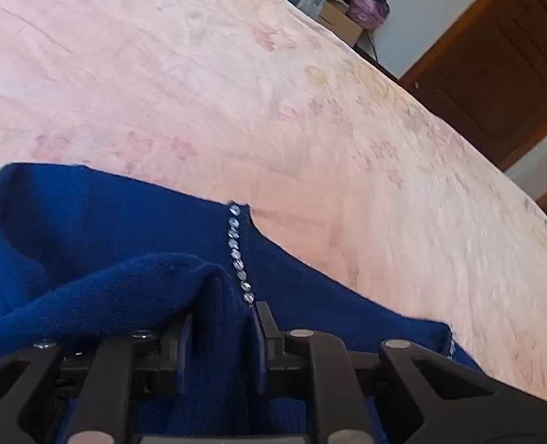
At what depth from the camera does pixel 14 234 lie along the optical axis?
16.0 centimetres

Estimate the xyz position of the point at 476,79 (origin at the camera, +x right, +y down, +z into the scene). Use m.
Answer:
(1.121, -0.753, 2.149)

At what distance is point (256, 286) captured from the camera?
23.2cm

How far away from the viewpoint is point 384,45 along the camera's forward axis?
2.168 metres

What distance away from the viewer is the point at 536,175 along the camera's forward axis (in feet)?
7.452

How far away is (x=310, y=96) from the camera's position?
403mm

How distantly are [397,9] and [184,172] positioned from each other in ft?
7.105

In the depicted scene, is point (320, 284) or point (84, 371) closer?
point (84, 371)

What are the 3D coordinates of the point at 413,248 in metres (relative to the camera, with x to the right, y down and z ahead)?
(0.119, 0.022, 0.364)

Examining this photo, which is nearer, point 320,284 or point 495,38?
point 320,284

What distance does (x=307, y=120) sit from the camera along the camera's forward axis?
373 millimetres

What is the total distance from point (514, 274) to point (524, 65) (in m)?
2.097

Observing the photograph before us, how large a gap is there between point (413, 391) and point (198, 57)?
0.311m

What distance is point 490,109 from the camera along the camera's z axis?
224.9 centimetres

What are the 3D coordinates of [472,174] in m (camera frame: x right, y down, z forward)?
(0.277, -0.062, 0.568)

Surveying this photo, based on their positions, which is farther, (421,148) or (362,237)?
(421,148)

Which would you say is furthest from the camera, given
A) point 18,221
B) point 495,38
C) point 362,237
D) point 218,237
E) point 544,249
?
point 495,38

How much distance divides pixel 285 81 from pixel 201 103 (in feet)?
0.391

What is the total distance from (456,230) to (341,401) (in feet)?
1.353

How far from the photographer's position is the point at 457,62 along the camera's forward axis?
2.108 metres

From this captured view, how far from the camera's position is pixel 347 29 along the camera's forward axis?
178.8 centimetres

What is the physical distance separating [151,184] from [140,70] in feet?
0.348

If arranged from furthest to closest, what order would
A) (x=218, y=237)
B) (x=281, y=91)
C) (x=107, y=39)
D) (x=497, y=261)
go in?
(x=497, y=261) > (x=281, y=91) > (x=107, y=39) > (x=218, y=237)
